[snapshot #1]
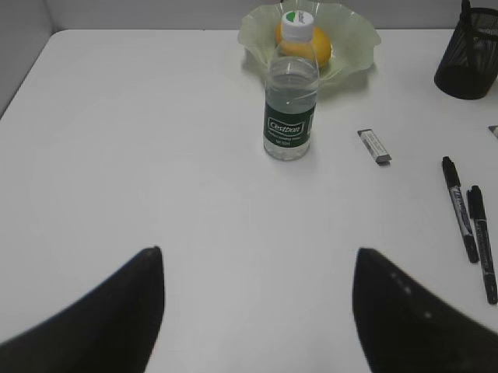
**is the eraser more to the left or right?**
Right.

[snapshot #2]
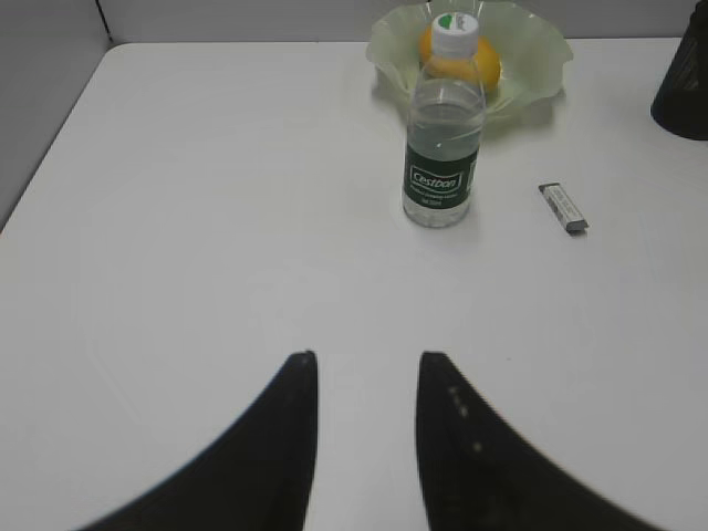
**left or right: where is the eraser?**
Right.

